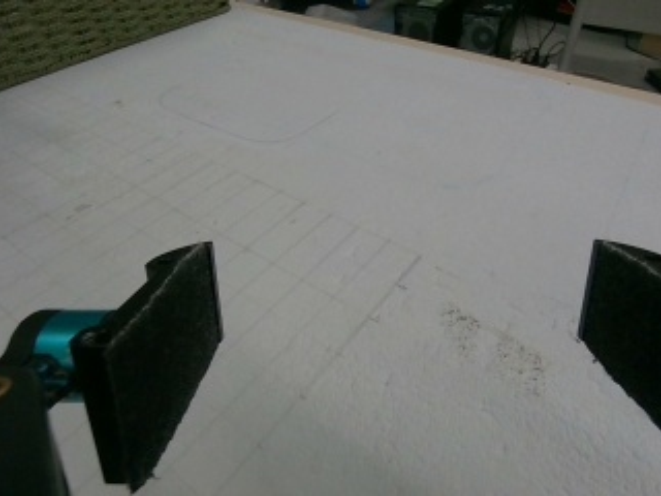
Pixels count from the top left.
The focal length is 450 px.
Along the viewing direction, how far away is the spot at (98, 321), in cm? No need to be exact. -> 7 cm
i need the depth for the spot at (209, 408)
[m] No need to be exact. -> 0.17 m
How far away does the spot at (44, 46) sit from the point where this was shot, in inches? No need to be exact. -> 16 in
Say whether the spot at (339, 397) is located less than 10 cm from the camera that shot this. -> no
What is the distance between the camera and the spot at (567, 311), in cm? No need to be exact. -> 20 cm
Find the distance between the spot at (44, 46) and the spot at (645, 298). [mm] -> 497 mm
